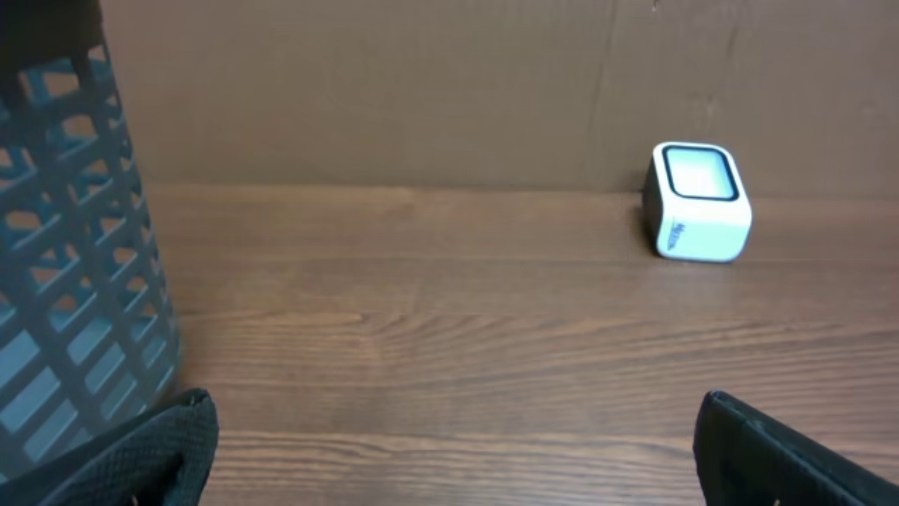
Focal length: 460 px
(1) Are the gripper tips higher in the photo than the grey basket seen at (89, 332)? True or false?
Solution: false
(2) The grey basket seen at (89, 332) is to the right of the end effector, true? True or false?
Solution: false
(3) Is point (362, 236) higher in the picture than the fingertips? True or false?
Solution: true
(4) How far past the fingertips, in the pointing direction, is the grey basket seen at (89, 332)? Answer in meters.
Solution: 0.110 meters
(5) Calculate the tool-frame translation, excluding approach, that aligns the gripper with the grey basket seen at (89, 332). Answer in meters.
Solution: 0.177 meters left, 0.059 meters down
